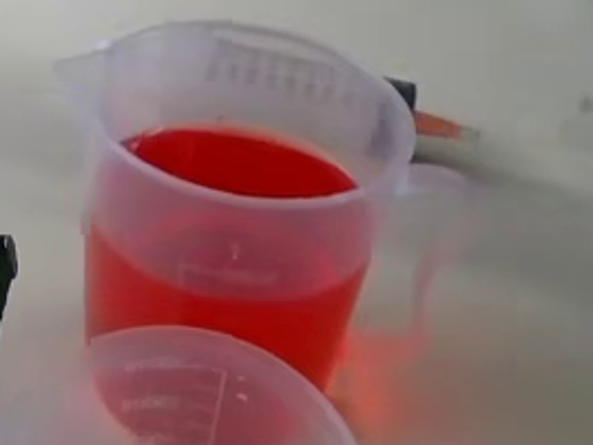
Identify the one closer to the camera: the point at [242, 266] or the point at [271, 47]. point at [242, 266]
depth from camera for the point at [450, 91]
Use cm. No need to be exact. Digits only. 47
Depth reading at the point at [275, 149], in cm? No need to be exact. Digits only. 27
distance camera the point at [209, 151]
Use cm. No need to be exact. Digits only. 27
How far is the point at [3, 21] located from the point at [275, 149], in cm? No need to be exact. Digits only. 24
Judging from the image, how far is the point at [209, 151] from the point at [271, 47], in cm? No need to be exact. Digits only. 4
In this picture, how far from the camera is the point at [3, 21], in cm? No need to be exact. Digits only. 44
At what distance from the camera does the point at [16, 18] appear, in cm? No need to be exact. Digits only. 45
